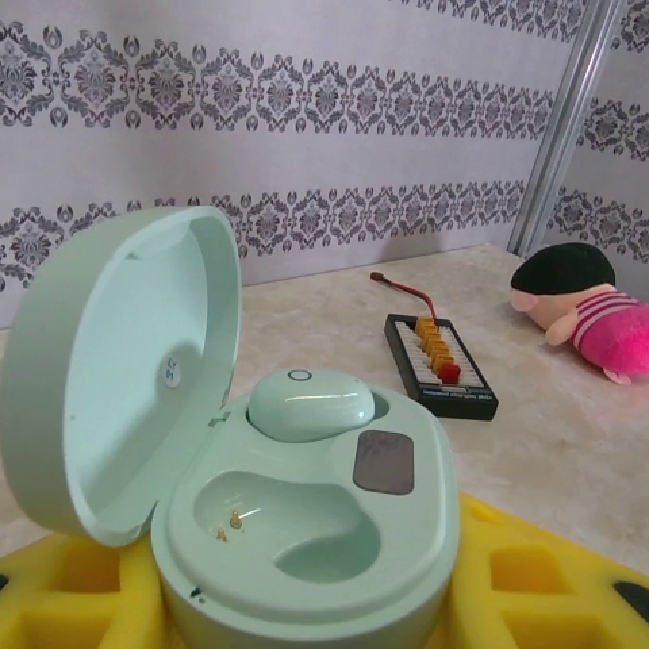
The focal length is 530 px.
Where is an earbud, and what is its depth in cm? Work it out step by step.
Position in the image: (310, 403)
Opposite edges: (248, 406), (373, 406)
Span in pixels = 373 - 248 = 125 px
True span ~ 2.1 cm
Distance from the camera = focal length * true span / span in pixels = 530 * 2.1 / 125 = 8.9 cm
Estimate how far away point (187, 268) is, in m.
0.09
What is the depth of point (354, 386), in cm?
9.0
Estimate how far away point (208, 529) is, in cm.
6.8
